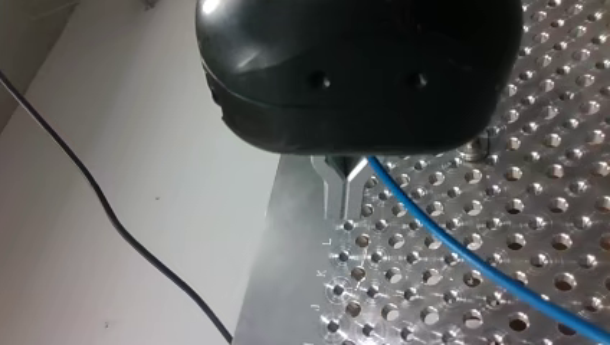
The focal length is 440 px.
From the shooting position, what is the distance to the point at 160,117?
1598 millimetres

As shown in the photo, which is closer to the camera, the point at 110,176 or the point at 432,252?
the point at 432,252

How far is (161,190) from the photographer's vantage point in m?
1.386

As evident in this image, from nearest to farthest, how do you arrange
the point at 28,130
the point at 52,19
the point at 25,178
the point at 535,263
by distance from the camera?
the point at 535,263, the point at 25,178, the point at 28,130, the point at 52,19

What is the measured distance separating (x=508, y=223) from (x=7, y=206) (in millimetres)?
1921

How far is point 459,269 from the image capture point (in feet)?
0.719

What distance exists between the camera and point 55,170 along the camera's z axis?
167.5 centimetres

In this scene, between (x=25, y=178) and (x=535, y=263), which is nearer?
(x=535, y=263)

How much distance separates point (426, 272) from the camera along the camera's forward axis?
0.225 m

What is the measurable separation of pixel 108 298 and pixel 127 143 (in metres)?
0.613

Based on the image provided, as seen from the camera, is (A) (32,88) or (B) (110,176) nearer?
(B) (110,176)

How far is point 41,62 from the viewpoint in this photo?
7.639 feet

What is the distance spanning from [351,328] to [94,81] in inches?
80.66

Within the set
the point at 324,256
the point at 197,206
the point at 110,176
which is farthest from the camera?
the point at 110,176

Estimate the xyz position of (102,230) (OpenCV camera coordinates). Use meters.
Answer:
(-0.647, 0.140, 1.372)

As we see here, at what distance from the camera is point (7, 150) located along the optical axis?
1914 mm

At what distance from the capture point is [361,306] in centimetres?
23.1

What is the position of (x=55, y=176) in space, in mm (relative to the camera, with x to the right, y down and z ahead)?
(-957, -37, 1651)

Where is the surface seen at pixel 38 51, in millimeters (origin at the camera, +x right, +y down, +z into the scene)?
(-1437, -715, 2315)

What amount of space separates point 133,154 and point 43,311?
22.37 inches

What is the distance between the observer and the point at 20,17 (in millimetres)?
2232

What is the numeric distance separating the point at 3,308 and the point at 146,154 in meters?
0.651

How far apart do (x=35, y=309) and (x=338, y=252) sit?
1.396 m
